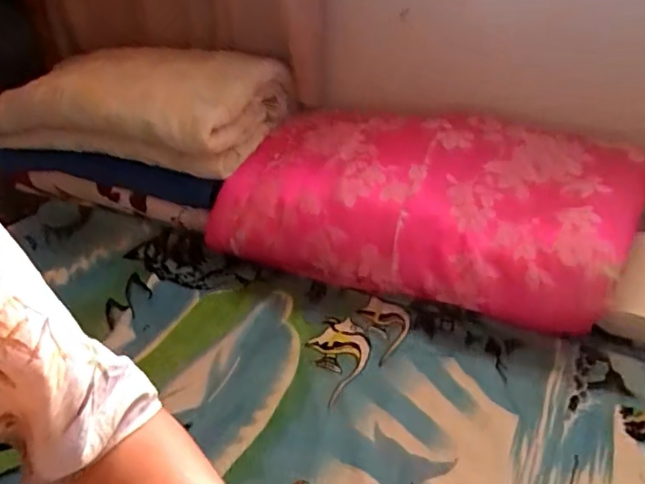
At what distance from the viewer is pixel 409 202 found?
832mm

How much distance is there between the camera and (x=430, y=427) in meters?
0.69

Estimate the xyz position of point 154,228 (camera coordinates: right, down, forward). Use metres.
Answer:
(-0.295, -0.024, 1.012)

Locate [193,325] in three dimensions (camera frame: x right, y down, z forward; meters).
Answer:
(-0.186, 0.120, 0.834)

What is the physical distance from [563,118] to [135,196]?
92.8cm

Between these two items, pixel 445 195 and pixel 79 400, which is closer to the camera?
pixel 79 400

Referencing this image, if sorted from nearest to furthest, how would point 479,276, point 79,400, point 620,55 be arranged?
point 79,400 → point 479,276 → point 620,55

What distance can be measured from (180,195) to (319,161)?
236 mm

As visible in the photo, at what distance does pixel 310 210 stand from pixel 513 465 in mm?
410

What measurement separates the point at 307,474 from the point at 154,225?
1.778ft

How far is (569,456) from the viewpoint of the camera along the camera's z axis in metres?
0.65

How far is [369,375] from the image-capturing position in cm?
74.6

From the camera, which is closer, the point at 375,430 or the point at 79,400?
the point at 79,400

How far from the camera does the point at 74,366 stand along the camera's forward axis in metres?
0.33

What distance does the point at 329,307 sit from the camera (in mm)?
862

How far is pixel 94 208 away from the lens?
1040 mm

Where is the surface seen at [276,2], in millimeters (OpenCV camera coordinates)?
(-85, -439, 1075)

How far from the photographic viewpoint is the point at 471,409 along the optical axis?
2.326ft

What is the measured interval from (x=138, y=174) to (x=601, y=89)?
872mm

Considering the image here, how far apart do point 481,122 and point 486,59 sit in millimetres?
330

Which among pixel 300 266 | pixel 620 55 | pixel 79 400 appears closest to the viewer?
pixel 79 400

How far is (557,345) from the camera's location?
0.78 metres
